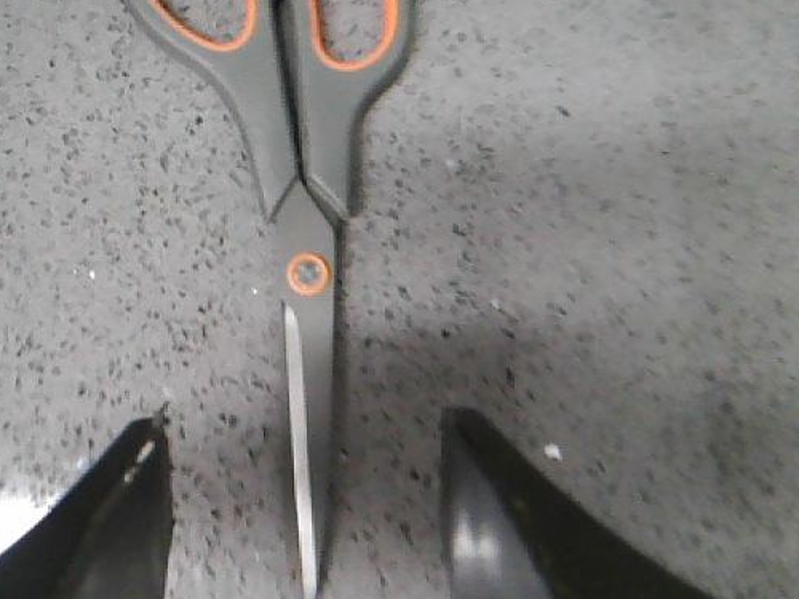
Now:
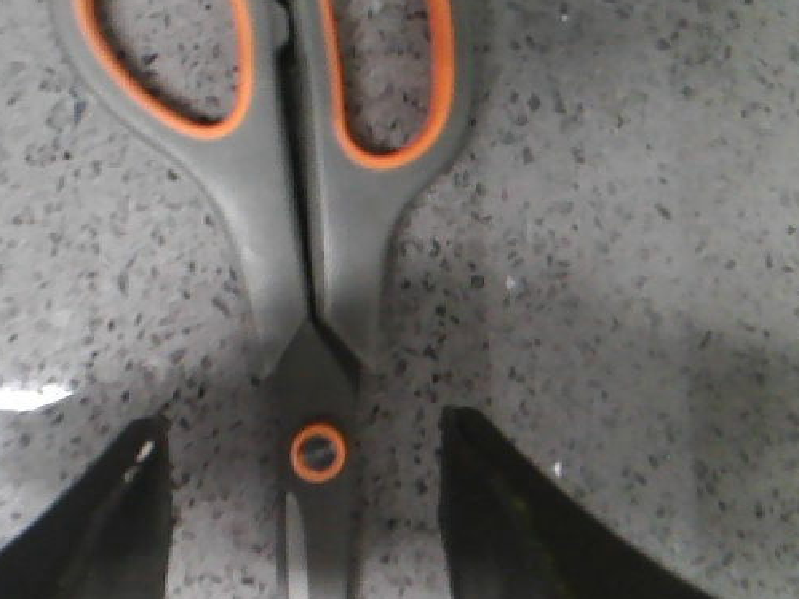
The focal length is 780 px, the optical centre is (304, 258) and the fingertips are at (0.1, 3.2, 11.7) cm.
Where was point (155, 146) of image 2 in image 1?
[187, 59]
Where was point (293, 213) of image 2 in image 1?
[286, 109]
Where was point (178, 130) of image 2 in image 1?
[203, 45]
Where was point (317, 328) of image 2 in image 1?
[305, 186]
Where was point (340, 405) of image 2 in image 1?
[323, 240]
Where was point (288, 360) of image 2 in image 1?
[284, 206]
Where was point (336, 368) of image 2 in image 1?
[319, 214]
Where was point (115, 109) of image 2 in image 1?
[159, 32]
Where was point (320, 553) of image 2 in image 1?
[311, 352]
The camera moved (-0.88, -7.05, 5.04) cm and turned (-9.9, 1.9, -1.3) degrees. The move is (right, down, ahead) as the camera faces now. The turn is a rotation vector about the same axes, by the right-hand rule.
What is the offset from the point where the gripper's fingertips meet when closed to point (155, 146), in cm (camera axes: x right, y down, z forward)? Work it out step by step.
Same point in image 1: (187, 59)
Lens distortion: small
Without the rotation = (187, 59) rotated by (9.9, -1.9, 1.3) degrees = (159, -98)
Disparity in y = -98 − 146 = -244 px
Pixels from centre = -98 − 258 = -356 px
Depth = (focal length × move down − pixels from centre × move ahead) / disparity = (780 × (-7.05) − (-356) × 5.04) / (-244) = (-5499 − (-1794.24)) / (-244) = -3704.76 / (-244) = 15.2 cm
Right of the camera = (x − centre x) × depth / focal length = (155 − 304) × 15.2 / 780 = -2.9 cm
Down from the camera = (y − centre y) × depth / focal length = (146 − 258) × 15.2 / 780 = -2.2 cm
From the fingertips = (right, down, depth) − fingertips = (-2.9, -2.2, 15.2) − (0.1, 3.2, 11.7) = (-3.0, -5.4, 3.5) cm
Between the fingers? no
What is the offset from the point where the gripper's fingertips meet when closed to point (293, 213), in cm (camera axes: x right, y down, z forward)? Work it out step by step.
Same point in image 1: (286, 109)
Lens distortion: small
Without the rotation = (286, 109) rotated by (9.9, -1.9, 1.3) degrees = (264, -38)
Disparity in y = -38 − 213 = -251 px
Pixels from centre = -38 − 258 = -296 px
Depth = (focal length × move down − pixels from centre × move ahead) / disparity = (780 × (-7.05) − (-296) × 5.04) / (-251) = (-5499 − (-1491.84)) / (-251) = -4007.16 / (-251) = 16.0 cm
Right of the camera = (x − centre x) × depth / focal length = (293 − 304) × 16.0 / 780 = -0.2 cm
Down from the camera = (y − centre y) × depth / focal length = (213 − 258) × 16.0 / 780 = -0.9 cm
From the fingertips = (right, down, depth) − fingertips = (-0.2, -0.9, 16.0) − (0.1, 3.2, 11.7) = (-0.3, -4.1, 4.3) cm
Between the fingers? no
